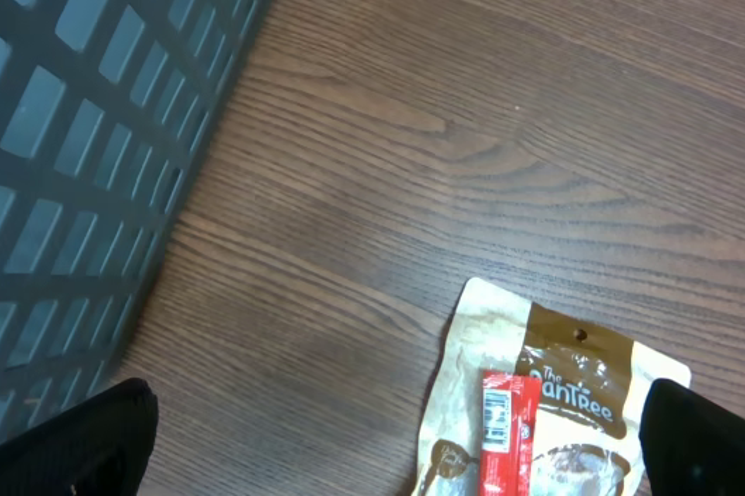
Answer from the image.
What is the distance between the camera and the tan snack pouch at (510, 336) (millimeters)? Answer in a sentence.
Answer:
From where the picture was taken, the tan snack pouch at (510, 336) is about 278 mm away.
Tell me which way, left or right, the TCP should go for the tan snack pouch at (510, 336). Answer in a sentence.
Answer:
The tan snack pouch at (510, 336) is positioned to the gripper's right.
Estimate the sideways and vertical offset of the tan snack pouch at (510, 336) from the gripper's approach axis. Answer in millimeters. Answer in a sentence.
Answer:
To center the tan snack pouch at (510, 336) on the tool axis, the gripper moves 73 mm right and 101 mm down.
